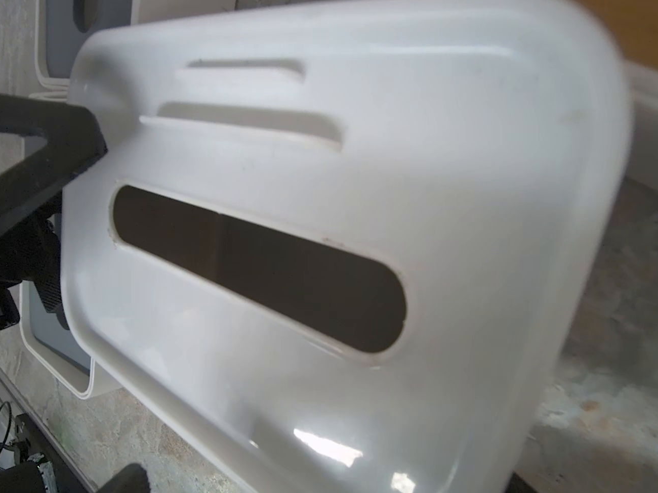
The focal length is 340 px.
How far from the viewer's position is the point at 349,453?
0.08 metres

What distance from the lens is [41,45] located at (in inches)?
9.28

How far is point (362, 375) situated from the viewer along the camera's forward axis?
0.267ft

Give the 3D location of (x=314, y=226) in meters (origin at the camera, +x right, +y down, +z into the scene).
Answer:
(-0.004, -0.004, 0.086)

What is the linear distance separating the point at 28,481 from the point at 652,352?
1.735 ft

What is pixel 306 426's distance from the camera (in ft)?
0.29

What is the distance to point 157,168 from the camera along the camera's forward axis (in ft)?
0.38

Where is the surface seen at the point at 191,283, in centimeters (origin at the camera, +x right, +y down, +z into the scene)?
(-4.7, 1.2, 11.2)

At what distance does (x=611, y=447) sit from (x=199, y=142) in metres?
0.18

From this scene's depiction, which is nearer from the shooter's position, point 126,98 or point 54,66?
point 126,98

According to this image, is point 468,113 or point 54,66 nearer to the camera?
point 468,113

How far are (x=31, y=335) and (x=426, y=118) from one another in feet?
1.16

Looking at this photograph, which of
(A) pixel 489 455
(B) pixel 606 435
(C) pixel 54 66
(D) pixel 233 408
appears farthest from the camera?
(C) pixel 54 66

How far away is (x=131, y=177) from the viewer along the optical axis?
12.2 cm

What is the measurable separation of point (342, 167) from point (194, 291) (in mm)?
64

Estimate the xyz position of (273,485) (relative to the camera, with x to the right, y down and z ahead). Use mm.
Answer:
(-16, 65, 92)

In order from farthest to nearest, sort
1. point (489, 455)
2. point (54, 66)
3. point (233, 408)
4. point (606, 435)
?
1. point (54, 66)
2. point (606, 435)
3. point (233, 408)
4. point (489, 455)

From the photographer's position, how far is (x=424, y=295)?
0.241 feet

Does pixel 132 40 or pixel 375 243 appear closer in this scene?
pixel 375 243

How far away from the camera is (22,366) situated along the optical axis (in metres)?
0.42

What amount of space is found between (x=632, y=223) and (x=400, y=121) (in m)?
0.11

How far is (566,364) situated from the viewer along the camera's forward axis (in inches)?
5.25

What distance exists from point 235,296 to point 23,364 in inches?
20.25
